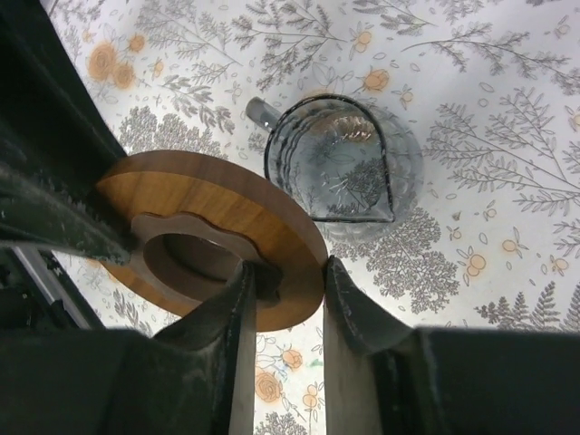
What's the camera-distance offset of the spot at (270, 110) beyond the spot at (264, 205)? 127 mm
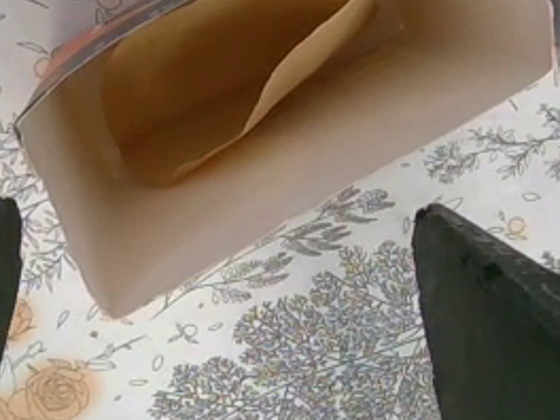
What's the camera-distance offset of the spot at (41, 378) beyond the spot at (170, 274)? 141 mm
